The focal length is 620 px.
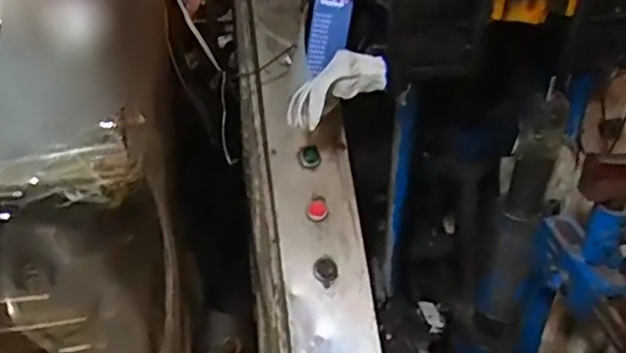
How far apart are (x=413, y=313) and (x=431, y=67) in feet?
1.334

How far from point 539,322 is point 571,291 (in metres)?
0.237

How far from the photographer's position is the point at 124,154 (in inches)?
21.30

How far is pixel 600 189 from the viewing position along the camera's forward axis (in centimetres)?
62.8

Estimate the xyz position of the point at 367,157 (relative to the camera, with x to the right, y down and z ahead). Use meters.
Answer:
(0.105, -0.036, 1.195)

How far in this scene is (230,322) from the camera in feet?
5.015

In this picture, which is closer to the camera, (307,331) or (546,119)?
(546,119)

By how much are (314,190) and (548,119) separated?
363 mm

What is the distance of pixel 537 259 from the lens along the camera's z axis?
31.06 inches

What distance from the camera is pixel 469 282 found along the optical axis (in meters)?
1.062

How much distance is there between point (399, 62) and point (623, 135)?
402 mm

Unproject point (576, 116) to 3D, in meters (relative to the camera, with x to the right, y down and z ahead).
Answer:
(0.391, -0.088, 0.925)

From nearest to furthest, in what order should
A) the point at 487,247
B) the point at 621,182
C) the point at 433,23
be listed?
the point at 621,182 < the point at 433,23 < the point at 487,247

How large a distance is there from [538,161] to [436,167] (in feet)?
1.391

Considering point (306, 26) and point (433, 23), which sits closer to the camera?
point (433, 23)

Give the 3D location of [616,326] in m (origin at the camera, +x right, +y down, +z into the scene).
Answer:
(0.304, 0.150, 0.624)

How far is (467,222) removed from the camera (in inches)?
39.44

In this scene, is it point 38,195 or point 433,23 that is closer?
point 38,195

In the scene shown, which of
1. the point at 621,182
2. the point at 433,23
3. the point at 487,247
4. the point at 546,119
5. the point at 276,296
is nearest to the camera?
the point at 621,182

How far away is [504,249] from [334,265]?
0.784 feet

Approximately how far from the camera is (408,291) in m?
1.425

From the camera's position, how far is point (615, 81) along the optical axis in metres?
0.916

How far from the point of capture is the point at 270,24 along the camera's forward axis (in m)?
1.025
